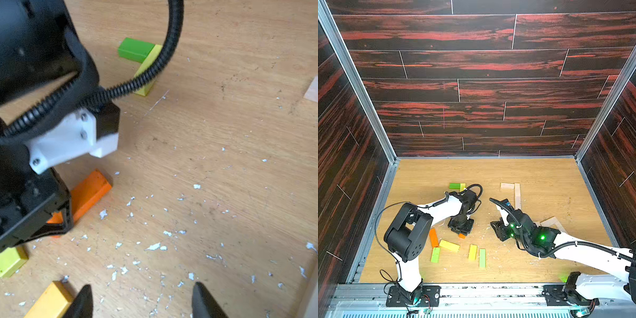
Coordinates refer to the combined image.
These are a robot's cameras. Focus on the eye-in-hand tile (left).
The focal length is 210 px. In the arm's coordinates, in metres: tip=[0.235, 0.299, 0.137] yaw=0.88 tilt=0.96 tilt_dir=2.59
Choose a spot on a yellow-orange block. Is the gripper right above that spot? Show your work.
Yellow-orange block: at (41, 316)
Spot straight below the gripper: (164, 294)
Error right in the image ~ -0.121 m
Error up in the image ~ -0.020 m
Image right, in the arm's axes = (cos(yaw), sin(yaw)) = (cos(0.88), sin(0.88)) = (0.637, 0.771)
Image up, in the arm's axes = (-sin(yaw), cos(yaw)) = (-0.771, 0.637)
Move = error right * image right + error up * image up = -0.121 * (0.637, 0.771) + (-0.020) * (-0.771, 0.637) = (-0.062, -0.106) m
New position = tip + move = (0.235, 0.299) + (-0.062, -0.106) = (0.173, 0.193) m
Length of the move = sqrt((-0.062)**2 + (-0.106)**2) = 0.123 m
Lined up (within 0.02 m)? 0.123 >= 0.02, so no
